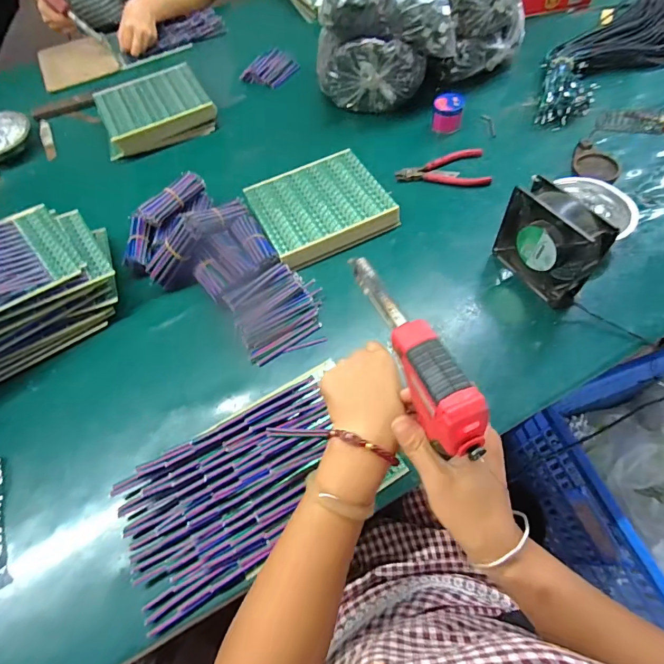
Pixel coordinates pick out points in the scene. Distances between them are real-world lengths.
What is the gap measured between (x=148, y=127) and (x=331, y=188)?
368 millimetres

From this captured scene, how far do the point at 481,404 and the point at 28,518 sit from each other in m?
0.493

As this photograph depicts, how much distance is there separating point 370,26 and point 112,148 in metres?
0.509

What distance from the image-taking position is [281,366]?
1.710 ft

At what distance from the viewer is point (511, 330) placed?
518mm

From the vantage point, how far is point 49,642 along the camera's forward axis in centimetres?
37.0

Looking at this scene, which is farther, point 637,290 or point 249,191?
point 249,191

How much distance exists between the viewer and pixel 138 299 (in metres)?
0.599

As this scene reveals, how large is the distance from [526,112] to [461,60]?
0.503ft

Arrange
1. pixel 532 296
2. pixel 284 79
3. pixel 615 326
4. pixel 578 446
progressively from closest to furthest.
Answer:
pixel 615 326 < pixel 532 296 < pixel 578 446 < pixel 284 79

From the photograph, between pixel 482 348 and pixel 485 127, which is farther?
pixel 485 127

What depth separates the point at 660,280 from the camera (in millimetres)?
524

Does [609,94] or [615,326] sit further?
[609,94]

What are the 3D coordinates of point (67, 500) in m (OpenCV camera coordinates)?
(-0.291, 0.185, 0.436)

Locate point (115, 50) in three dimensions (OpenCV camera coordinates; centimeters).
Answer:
(-49.0, -63.7, 90.0)

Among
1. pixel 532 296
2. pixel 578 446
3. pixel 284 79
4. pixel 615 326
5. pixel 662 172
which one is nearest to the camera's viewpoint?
pixel 615 326

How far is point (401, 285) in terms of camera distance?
0.557 metres

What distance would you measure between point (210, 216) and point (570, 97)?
62.7 centimetres

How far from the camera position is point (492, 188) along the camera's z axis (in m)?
0.640

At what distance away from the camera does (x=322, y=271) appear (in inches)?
22.81

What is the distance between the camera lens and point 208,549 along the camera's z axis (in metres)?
0.398

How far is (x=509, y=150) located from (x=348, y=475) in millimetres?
629

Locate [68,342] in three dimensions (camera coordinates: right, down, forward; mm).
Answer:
(-367, 15, 553)
